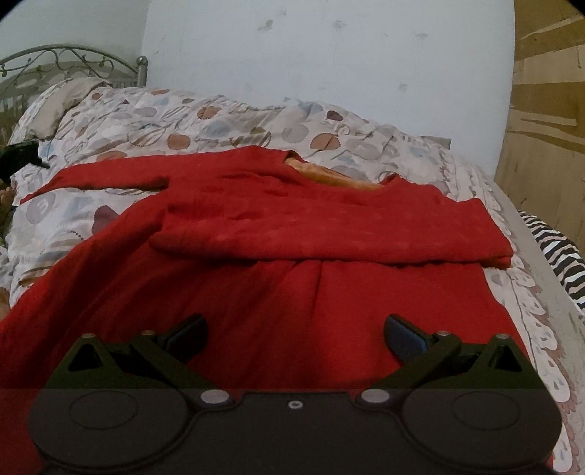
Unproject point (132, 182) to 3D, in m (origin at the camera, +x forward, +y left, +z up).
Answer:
(0.321, 0.226, 0.095)

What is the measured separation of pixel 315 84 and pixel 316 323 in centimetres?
144.3

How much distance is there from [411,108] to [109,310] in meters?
1.467

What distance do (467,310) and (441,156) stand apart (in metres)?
0.514

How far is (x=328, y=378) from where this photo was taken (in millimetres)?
114

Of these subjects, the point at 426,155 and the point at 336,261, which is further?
the point at 426,155

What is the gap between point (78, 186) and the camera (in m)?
0.313

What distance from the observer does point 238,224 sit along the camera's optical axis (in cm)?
22.2

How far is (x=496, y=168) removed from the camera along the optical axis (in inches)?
45.01

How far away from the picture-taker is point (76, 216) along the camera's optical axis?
0.245m

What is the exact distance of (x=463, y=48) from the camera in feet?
2.991

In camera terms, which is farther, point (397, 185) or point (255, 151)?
point (255, 151)

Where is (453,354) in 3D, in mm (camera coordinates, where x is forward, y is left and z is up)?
(75, -52, -34)

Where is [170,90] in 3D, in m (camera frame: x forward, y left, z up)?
(0.681, 0.392, 0.502)

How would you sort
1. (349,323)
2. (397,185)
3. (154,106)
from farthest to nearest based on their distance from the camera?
(154,106) > (397,185) > (349,323)

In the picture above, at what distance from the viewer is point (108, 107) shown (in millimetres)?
606

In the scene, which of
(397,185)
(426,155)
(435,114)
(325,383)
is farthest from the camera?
(435,114)

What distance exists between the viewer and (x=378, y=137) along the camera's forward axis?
56.0cm

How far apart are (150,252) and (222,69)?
159.7 centimetres

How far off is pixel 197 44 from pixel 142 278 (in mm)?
1786

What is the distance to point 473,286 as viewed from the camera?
182mm

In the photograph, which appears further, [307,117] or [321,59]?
[321,59]

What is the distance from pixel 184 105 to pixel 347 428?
2.561 feet
